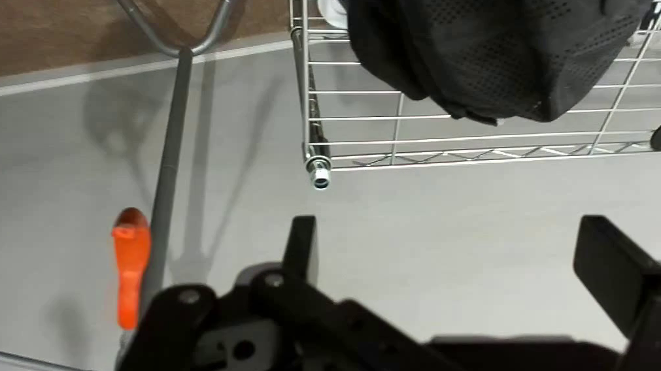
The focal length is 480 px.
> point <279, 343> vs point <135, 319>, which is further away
point <135, 319>
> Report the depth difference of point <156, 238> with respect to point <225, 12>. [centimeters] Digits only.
-40.8
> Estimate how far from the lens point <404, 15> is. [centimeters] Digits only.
32.4
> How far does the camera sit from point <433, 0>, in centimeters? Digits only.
29.5
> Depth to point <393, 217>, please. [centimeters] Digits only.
87.1
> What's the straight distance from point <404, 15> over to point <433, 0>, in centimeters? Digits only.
3.3
